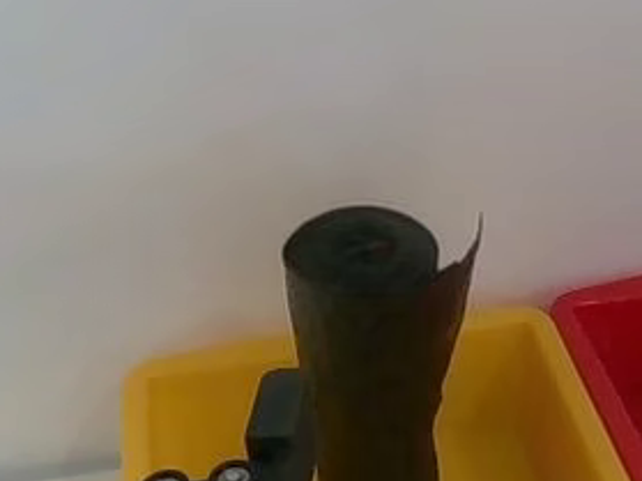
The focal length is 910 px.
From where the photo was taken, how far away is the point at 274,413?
0.527 feet

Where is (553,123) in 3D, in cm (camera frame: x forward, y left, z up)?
(36.3, -9.5, 4.8)

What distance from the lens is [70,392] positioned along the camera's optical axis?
1.373 feet

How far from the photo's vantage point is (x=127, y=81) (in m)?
0.334

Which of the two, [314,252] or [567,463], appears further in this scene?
[567,463]

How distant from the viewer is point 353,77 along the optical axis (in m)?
0.343

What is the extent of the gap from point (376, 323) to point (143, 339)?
0.161 meters

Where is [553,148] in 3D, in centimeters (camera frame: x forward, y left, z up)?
(37.0, -9.7, 3.9)

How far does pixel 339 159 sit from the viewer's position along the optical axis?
0.362 m

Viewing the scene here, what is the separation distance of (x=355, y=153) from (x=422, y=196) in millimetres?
36

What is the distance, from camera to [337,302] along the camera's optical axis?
0.886ft

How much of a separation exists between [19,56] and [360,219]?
126mm

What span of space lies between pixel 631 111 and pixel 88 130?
210 mm

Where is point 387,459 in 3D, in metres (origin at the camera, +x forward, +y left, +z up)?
(0.308, -0.023, -0.075)

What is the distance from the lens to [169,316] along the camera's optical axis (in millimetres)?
396

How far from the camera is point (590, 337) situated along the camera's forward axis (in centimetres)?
40.2

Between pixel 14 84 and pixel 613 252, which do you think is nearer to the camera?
pixel 14 84

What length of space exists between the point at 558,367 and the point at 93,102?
0.666ft

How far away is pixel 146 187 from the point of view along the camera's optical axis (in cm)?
36.0

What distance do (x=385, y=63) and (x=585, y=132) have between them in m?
0.091
